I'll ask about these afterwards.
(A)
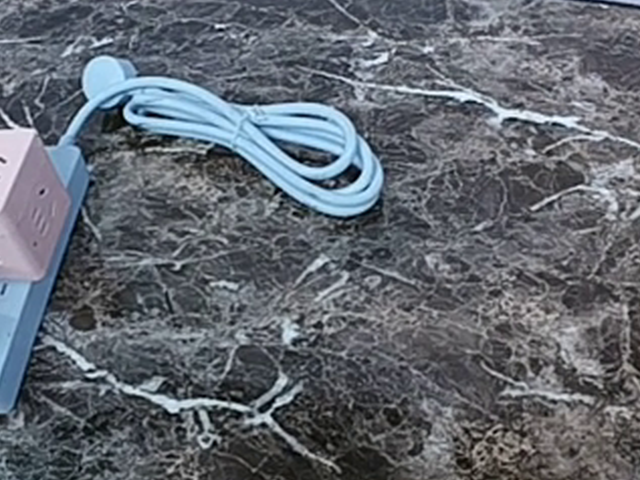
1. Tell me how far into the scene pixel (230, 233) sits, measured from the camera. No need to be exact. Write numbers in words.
sixteen inches
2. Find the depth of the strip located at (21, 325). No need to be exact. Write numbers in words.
thirteen inches
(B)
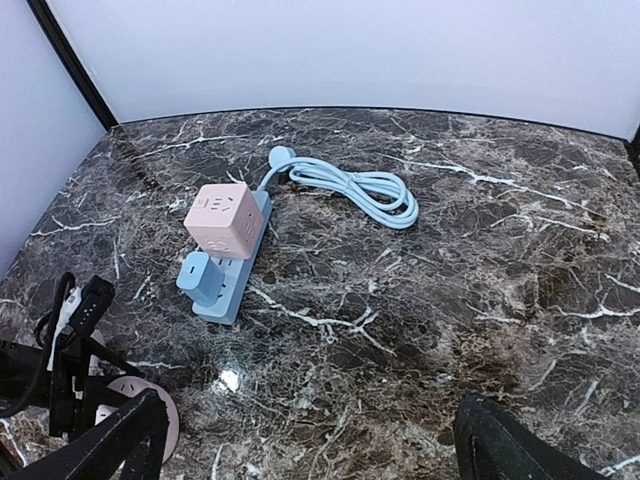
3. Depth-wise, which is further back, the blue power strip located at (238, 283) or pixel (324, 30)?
pixel (324, 30)
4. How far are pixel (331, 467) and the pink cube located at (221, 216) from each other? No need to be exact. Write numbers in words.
ten inches
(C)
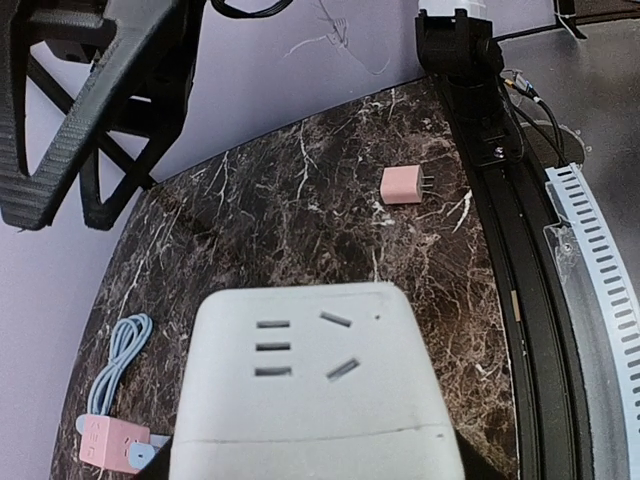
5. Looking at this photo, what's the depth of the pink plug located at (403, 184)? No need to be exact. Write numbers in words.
fourteen inches
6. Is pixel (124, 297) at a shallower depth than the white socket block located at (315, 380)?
no
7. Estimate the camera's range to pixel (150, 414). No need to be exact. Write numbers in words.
fifteen inches
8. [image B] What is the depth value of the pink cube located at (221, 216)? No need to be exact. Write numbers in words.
thirteen inches
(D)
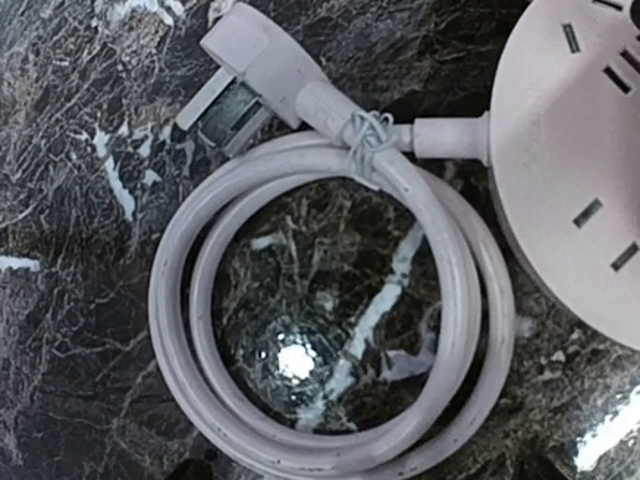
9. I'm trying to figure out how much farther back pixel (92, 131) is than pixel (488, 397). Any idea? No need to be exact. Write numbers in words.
two inches
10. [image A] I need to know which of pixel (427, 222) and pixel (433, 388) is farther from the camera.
pixel (427, 222)
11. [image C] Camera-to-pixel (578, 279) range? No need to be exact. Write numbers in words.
nine inches
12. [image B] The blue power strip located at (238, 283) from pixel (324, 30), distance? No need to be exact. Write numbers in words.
sixteen inches
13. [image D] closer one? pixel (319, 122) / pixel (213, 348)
pixel (319, 122)
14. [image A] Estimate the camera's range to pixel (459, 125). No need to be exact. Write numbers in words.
seventeen inches
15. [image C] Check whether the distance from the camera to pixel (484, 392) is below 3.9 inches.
no
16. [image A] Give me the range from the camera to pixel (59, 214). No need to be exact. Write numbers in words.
fourteen inches
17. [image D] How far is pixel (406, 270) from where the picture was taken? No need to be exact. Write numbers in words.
five inches
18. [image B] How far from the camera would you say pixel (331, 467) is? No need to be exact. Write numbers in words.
ten inches
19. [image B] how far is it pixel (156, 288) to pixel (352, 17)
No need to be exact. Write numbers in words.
nineteen inches
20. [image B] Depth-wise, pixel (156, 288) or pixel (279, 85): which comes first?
pixel (156, 288)
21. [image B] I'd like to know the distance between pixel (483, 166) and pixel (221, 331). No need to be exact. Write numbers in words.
fifteen inches
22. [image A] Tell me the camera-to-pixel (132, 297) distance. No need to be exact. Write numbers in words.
fifteen inches
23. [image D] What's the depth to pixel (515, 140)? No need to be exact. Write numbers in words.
four inches
